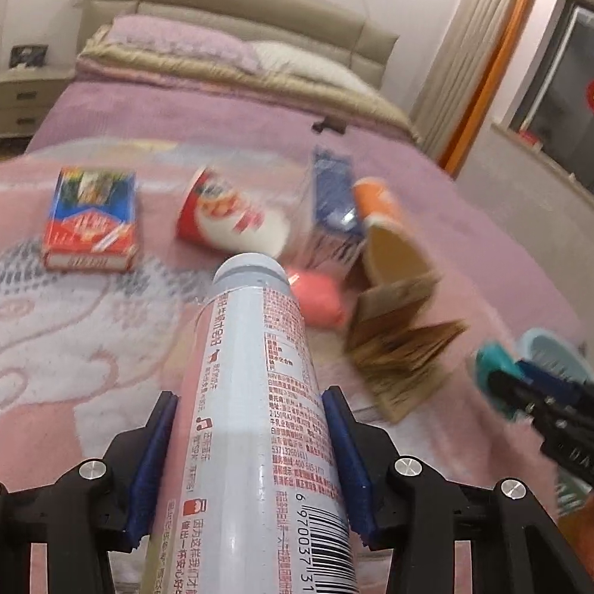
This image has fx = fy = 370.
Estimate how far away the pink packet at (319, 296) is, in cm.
23.9
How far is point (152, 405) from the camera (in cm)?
17.3
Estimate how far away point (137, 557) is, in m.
0.123
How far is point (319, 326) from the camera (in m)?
0.234
